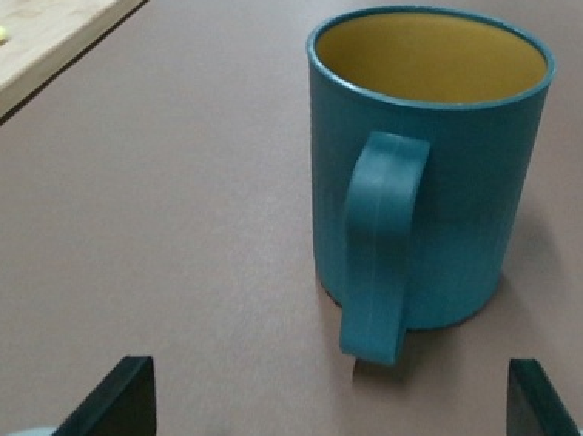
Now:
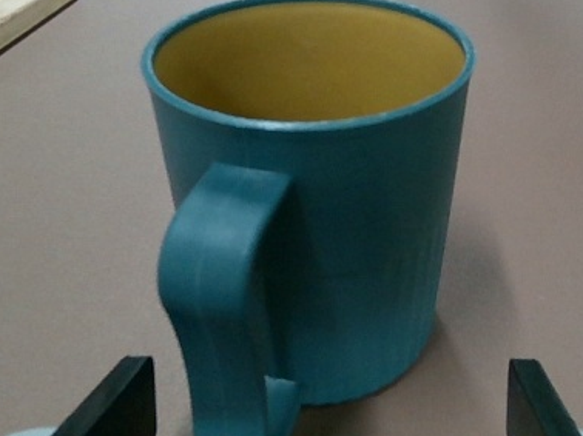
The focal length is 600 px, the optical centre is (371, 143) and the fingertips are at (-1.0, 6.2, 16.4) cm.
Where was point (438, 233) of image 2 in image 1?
[515, 199]
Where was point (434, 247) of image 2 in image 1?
[511, 209]
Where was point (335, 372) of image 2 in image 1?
[431, 303]
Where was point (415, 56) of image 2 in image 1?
[500, 59]
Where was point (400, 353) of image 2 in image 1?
[479, 293]
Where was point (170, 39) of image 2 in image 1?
[322, 35]
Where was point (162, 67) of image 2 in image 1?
[322, 56]
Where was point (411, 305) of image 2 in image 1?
[492, 253]
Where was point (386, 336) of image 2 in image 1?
[472, 276]
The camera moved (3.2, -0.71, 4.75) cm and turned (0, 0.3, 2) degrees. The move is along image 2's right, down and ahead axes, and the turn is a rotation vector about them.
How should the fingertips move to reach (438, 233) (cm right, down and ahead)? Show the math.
Same point in image 1: (515, 199)
Lens distortion: small
Corrected for the turn = (515, 199) rotated by (0, -0.3, -2) degrees = (514, 194)
Shift in x = 514 - 438 = 76 px
Pixels from centre = 514 - 371 = 143 px
Depth = (focal length * move right - pixels from centre * move ahead) / shift = (600 * 3.2 - 143 * 4.75) / 76 = (1920 - 679.25) / 76 = 1240.75 / 76 = 16.3 cm
Right of the camera = (x - centre x) * depth / focal length = (438 - 371) * 16.3 / 600 = 1.8 cm
Down from the camera = (y - centre y) * depth / focal length = (233 - 143) * 16.3 / 600 = 2.4 cm
Offset = (right, down, depth) - fingertips = (1.8, 2.4, 16.3) - (-1.0, 6.2, 16.4) = (2.8, -3.8, -0.1) cm
Between the fingers? no
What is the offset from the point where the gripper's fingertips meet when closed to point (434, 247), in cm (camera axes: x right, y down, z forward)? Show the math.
Same point in image 1: (511, 209)
Lens distortion: small
Corrected for the turn = (511, 209) rotated by (0, -0.3, -2) degrees = (510, 204)
Shift in x = 510 - 434 = 76 px
Pixels from centre = 510 - 371 = 139 px
Depth = (focal length * move right - pixels from centre * move ahead) / shift = (600 * 3.2 - 139 * 4.75) / 76 = (1920 - 660.25) / 76 = 1259.75 / 76 = 16.6 cm
Right of the camera = (x - centre x) * depth / focal length = (434 - 371) * 16.6 / 600 = 1.7 cm
Down from the camera = (y - centre y) * depth / focal length = (247 - 143) * 16.6 / 600 = 2.9 cm
Offset = (right, down, depth) - fingertips = (1.7, 2.9, 16.6) - (-1.0, 6.2, 16.4) = (2.7, -3.3, 0.2) cm
Between the fingers? no
